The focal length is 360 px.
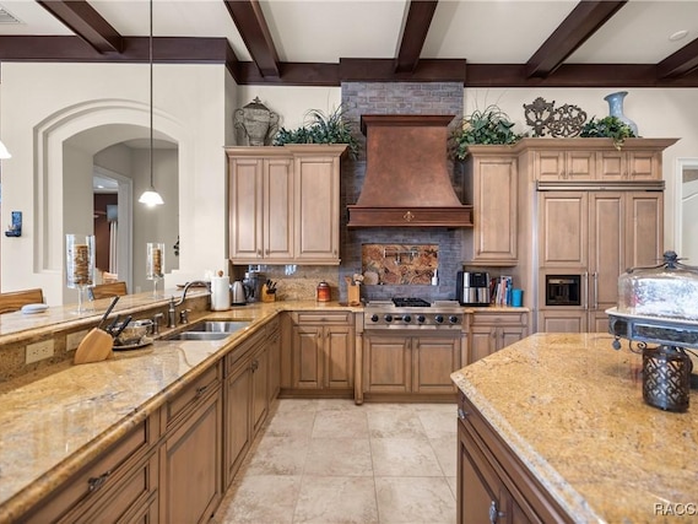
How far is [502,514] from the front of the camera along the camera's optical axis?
1.12m

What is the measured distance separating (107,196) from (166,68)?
19.5 feet

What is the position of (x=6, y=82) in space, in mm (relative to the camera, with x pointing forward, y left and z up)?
(3789, 3595, 1881)

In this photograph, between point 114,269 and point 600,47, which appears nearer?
point 600,47

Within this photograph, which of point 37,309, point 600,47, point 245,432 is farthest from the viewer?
point 600,47

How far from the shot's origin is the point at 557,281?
11.9 ft

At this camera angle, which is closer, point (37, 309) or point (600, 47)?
point (37, 309)

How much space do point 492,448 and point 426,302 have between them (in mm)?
2738

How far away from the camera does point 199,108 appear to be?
390 centimetres

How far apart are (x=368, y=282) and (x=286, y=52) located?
2746 mm

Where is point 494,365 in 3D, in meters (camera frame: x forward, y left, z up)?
(1.65, -0.67, -0.48)

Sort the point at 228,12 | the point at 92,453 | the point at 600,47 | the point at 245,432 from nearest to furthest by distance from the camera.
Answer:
the point at 92,453 < the point at 245,432 < the point at 228,12 < the point at 600,47

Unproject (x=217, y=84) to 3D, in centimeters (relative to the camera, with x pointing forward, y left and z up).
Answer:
(386, 141, 191)

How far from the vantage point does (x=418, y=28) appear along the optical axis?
3266 mm

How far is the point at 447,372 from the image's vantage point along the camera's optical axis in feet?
11.9

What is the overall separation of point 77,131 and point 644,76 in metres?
6.47

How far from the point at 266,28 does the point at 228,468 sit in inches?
143

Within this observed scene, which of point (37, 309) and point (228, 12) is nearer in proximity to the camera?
point (37, 309)

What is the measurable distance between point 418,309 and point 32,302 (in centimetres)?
315

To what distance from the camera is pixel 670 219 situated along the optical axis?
13.7 feet

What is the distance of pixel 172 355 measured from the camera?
187cm

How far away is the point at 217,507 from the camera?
2.09m

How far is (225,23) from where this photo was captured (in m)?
3.52
